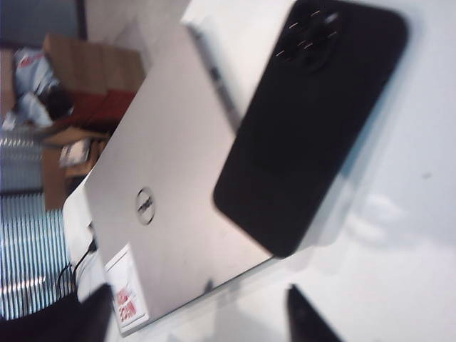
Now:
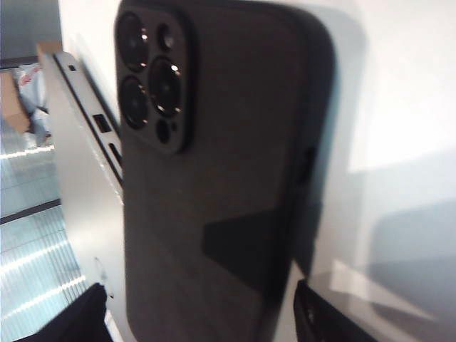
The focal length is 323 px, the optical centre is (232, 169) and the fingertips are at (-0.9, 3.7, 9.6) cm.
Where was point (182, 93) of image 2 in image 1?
[331, 43]
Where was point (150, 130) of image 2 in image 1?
[298, 61]
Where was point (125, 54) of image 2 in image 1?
[293, 22]
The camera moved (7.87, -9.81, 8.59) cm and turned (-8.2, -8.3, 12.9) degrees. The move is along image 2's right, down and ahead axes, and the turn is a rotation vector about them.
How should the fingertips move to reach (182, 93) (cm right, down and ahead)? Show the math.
In image 1: (331, 43)
Lens distortion: small
Corrected for the turn = (331, 43) rotated by (8.2, 8.3, -12.9) degrees = (353, -50)
Parallax in x = 353 - 182 = 171 px
Pixels from centre = 353 - 232 = 121 px
Depth = (focal length * move right - pixels from centre * move ahead) / parallax = (323 * 7.87 - 121 * 8.59) / 171 = (2542.01 - 1039.39) / 171 = 1502.62 / 171 = 8.8 cm
Right of the camera = (x - centre x) * depth / focal length = (182 - 232) * 8.8 / 323 = -1.4 cm
Down from the camera = (y - centre y) * depth / focal length = (93 - 169) * 8.8 / 323 = -2.1 cm
From the fingertips = (right, down, depth) - fingertips = (-1.4, -2.1, 8.8) - (-0.9, 3.7, 9.6) = (-0.5, -5.8, -0.8) cm
Between the fingers? no
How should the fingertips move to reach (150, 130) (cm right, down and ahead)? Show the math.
In image 1: (298, 61)
Lens distortion: small
Corrected for the turn = (298, 61) rotated by (8.2, 8.3, -12.9) degrees = (320, -18)
Parallax in x = 320 - 150 = 170 px
Pixels from centre = 320 - 232 = 88 px
Depth = (focal length * move right - pixels from centre * move ahead) / parallax = (323 * 7.87 - 88 * 8.59) / 170 = (2542.01 - 755.92) / 170 = 1786.09 / 170 = 10.5 cm
Right of the camera = (x - centre x) * depth / focal length = (150 - 232) * 10.5 / 323 = -2.7 cm
Down from the camera = (y - centre y) * depth / focal length = (130 - 169) * 10.5 / 323 = -1.3 cm
From the fingertips = (right, down, depth) - fingertips = (-2.7, -1.3, 10.5) - (-0.9, 3.7, 9.6) = (-1.8, -5.0, 0.9) cm
Between the fingers? no
